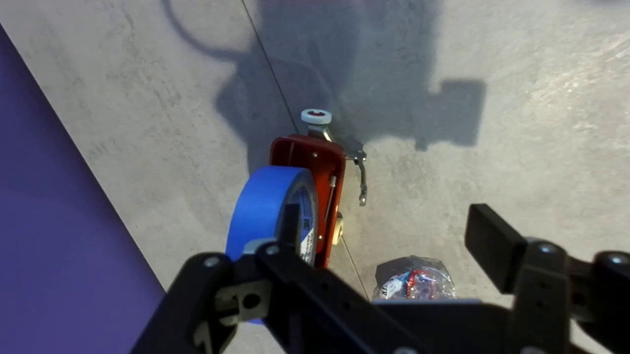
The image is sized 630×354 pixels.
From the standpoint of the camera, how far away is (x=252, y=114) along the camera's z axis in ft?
0.92

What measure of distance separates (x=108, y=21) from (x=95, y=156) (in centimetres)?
13.0

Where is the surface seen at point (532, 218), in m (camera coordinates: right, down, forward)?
(0.143, 0.026, 0.241)

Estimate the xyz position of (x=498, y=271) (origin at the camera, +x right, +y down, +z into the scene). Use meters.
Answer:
(0.068, 0.035, 0.136)

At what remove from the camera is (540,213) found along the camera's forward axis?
0.782 ft

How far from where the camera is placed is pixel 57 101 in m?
0.34

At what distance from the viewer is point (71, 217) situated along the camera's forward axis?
340mm

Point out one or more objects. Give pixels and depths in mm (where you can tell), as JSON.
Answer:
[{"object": "purple wall", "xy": [59, 236], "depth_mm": 326}, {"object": "small red toy wagon", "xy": [325, 164]}, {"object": "blue ring-shaped roll", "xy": [258, 206]}]

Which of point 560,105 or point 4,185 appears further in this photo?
point 4,185

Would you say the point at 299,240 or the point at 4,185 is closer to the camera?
the point at 299,240

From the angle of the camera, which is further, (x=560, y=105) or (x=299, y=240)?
(x=560, y=105)

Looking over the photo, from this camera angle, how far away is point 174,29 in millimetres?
275

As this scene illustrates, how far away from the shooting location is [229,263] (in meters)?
0.11

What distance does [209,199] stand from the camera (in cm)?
32.8

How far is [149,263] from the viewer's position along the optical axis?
1.260 feet

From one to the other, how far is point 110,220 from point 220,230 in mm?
129

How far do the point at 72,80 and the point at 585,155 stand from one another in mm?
404

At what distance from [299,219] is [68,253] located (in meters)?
0.29
